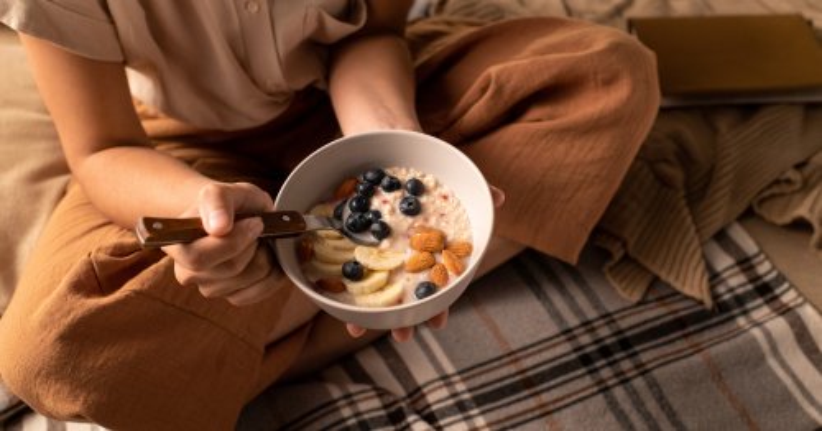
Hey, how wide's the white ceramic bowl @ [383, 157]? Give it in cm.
14.9

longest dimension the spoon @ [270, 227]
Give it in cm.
15.8

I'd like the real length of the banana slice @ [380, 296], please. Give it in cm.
3.4

